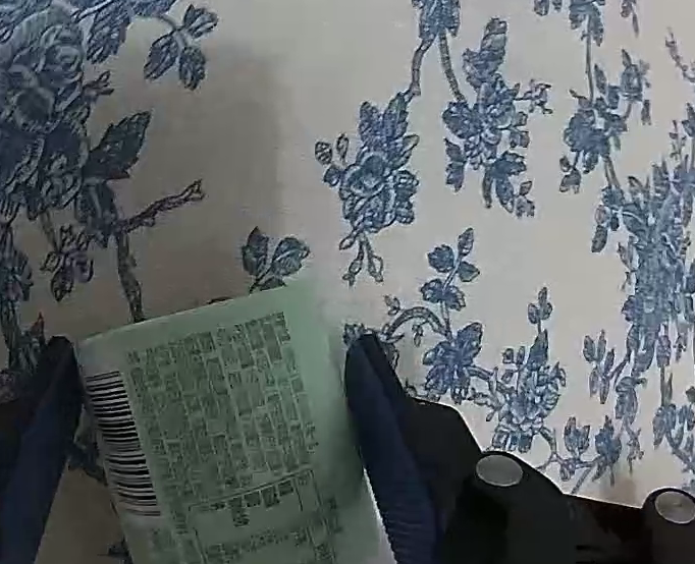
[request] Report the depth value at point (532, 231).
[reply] 19.1 cm
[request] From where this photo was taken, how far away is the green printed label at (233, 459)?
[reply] 10.2 cm
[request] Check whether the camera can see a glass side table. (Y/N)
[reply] N
